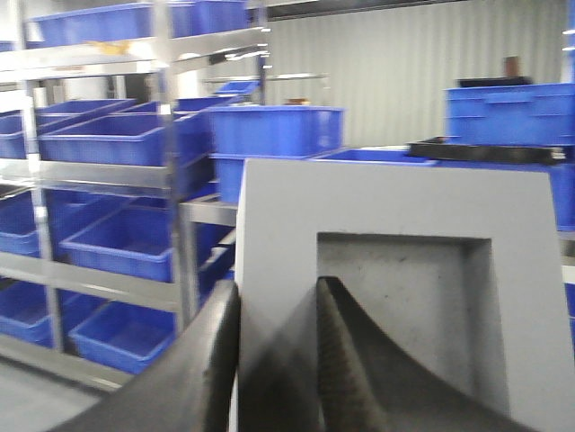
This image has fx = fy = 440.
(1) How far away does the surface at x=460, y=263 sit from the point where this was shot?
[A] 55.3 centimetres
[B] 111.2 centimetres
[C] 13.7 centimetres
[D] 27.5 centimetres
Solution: [C] 13.7 centimetres
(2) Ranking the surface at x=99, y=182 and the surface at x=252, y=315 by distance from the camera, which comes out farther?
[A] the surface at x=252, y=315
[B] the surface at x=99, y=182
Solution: [B] the surface at x=99, y=182
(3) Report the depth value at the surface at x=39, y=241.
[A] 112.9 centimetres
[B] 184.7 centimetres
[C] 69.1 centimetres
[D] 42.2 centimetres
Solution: [B] 184.7 centimetres
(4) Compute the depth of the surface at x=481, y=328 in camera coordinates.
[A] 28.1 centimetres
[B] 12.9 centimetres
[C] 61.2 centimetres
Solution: [B] 12.9 centimetres
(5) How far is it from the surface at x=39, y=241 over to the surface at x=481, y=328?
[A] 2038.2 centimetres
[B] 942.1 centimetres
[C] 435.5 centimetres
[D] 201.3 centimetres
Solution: [D] 201.3 centimetres
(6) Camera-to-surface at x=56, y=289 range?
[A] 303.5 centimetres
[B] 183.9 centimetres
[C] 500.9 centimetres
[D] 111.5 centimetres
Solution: [B] 183.9 centimetres
